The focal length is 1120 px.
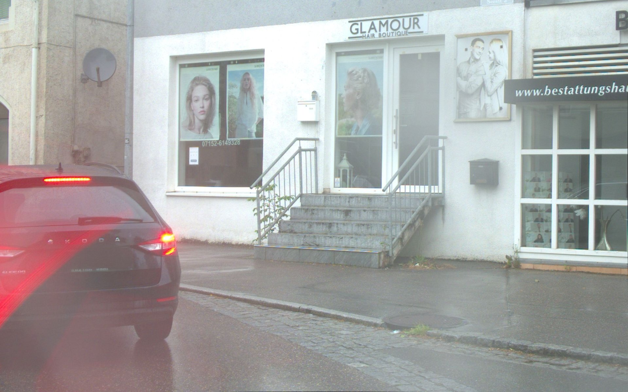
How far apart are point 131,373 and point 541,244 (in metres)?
8.50

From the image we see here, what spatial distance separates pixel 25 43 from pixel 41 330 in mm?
15194

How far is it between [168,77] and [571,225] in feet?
25.8

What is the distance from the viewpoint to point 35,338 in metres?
8.08

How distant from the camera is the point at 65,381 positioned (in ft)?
26.1

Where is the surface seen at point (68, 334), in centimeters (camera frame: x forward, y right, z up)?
(820, -178, -104)

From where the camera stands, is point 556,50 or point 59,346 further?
point 556,50

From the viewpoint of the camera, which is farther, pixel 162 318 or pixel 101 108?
pixel 101 108

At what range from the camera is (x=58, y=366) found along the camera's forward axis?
26.5ft

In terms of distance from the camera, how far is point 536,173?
15.5 m

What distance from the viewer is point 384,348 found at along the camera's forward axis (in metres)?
9.28

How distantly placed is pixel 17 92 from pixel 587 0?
1207 centimetres

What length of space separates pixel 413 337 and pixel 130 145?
14827 millimetres

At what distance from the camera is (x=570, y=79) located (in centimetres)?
1544

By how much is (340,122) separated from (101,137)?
7012 mm

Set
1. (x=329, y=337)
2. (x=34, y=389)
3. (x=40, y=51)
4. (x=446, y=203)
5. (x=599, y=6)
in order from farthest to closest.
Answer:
1. (x=40, y=51)
2. (x=446, y=203)
3. (x=599, y=6)
4. (x=329, y=337)
5. (x=34, y=389)

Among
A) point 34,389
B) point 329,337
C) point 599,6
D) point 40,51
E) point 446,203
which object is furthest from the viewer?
point 40,51

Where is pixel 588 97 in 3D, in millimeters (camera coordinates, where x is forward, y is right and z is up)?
(14703, 3635, 1235)

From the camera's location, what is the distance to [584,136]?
1563cm

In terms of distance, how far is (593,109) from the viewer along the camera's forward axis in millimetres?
15745

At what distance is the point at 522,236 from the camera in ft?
51.6

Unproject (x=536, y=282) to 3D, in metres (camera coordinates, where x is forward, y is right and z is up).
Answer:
(15.41, 3.09, -1.23)

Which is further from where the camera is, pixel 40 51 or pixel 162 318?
pixel 40 51
